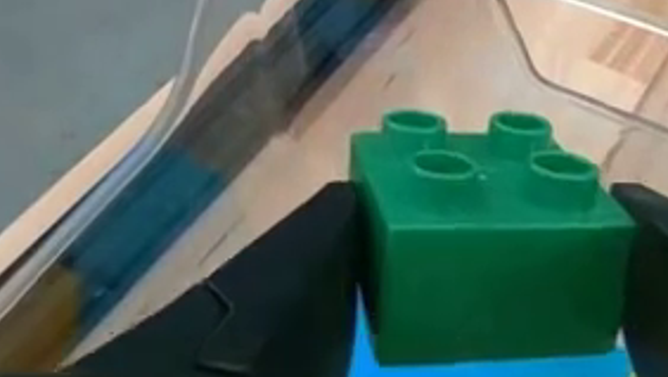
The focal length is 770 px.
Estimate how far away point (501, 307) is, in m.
0.092
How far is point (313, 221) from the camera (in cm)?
8.9
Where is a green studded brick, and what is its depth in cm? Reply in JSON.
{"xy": [491, 240], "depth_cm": 8.9}
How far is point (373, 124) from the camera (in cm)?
25.4
